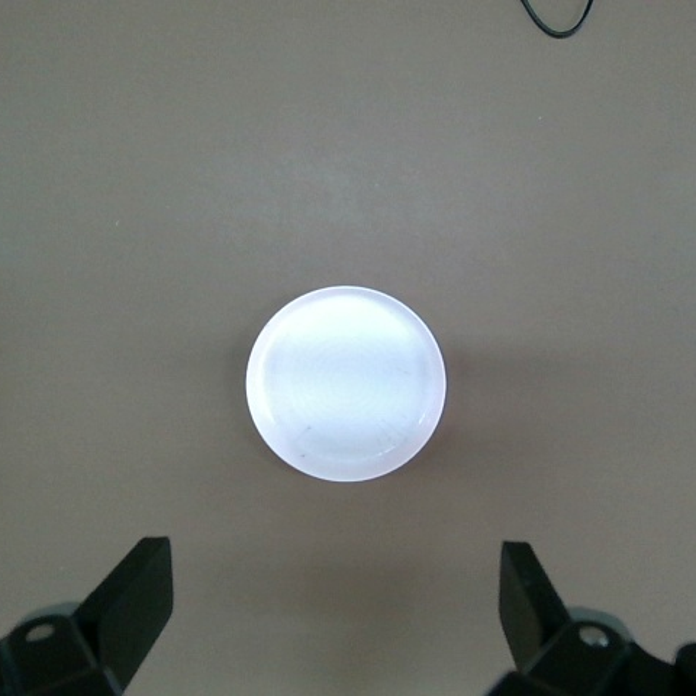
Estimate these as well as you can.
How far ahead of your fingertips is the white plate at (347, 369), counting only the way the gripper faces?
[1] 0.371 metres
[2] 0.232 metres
1
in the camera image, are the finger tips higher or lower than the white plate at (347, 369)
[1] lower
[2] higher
1
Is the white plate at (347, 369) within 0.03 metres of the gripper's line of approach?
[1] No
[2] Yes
2
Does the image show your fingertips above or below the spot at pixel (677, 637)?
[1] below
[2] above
2
